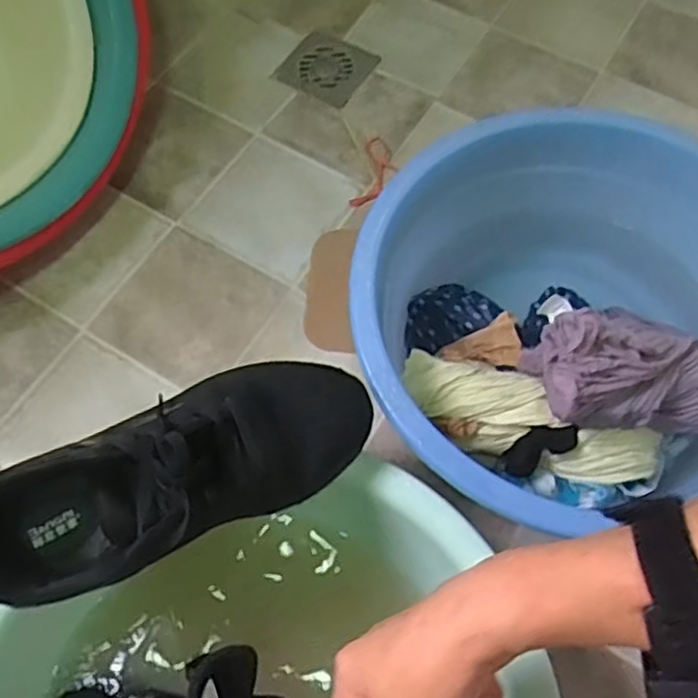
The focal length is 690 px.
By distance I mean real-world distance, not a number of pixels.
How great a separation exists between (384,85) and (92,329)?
452 millimetres

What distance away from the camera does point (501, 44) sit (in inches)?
33.97

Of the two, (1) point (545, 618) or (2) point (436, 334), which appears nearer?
(1) point (545, 618)

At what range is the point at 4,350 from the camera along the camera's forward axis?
68.7 cm

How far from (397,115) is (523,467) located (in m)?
0.46

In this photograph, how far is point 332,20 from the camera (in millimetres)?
891

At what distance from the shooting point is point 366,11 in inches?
35.41

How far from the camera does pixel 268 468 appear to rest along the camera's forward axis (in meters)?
0.44

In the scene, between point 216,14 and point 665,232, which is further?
point 216,14

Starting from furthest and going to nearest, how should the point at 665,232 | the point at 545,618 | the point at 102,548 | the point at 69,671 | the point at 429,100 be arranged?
the point at 429,100
the point at 665,232
the point at 69,671
the point at 102,548
the point at 545,618

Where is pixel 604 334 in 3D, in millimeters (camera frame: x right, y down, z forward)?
(171, -10, 463)

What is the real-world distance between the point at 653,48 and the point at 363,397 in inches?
26.22

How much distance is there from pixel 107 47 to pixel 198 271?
0.813ft

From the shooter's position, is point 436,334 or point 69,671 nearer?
point 69,671

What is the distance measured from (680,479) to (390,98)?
53.7 centimetres

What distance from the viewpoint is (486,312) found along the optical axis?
0.62 meters

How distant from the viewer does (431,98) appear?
0.82 meters

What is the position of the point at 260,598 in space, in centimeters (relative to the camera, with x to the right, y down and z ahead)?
(-7.0, 19.8, 54.8)

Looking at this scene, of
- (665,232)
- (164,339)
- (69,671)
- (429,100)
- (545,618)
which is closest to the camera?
(545,618)

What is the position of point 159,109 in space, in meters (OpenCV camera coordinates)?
(-0.226, -0.285, 0.825)

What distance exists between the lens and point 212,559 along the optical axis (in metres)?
0.56

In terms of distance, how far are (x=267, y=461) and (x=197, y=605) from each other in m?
0.18

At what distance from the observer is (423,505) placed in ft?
1.61
